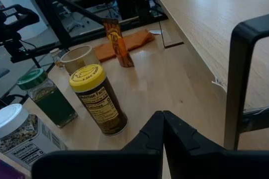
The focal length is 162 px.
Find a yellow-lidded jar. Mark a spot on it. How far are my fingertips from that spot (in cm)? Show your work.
Where the fingertips would meet: pixel (164, 117), depth: about 10.9 cm
Yellow-lidded jar: pixel (94, 99), depth: about 21.9 cm
Forward = object depth - fingertip depth = 21.9 - 10.9 = 11.0 cm
Right of the fingertips: about -8.4 cm
Down from the fingertips: about -0.6 cm
Distance = sqrt(forward^2 + right^2 + down^2) = sqrt(11.0^2 + (-8.4)^2 + (-0.6)^2) = 13.9 cm
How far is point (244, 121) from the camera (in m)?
0.070
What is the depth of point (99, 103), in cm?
22.4
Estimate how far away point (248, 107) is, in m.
0.068
